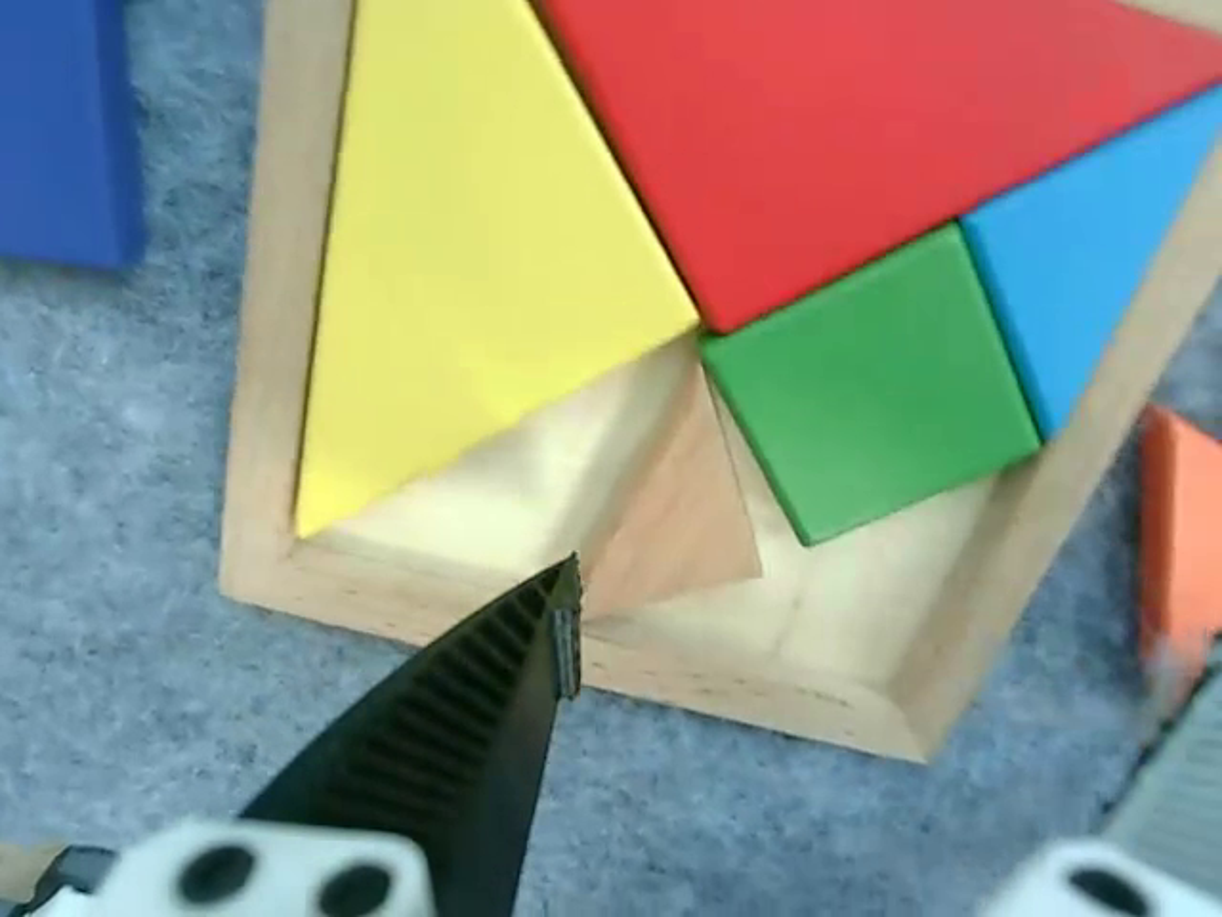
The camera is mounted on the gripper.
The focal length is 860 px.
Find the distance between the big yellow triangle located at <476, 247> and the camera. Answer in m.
0.111 m.

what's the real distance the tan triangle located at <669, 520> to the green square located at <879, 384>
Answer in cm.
3.6 cm.

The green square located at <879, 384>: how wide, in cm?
3.6 cm.

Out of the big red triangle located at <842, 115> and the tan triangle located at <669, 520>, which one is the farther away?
The tan triangle.

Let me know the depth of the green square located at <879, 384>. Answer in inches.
4.6 in.

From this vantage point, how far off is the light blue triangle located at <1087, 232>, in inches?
4.3 in.

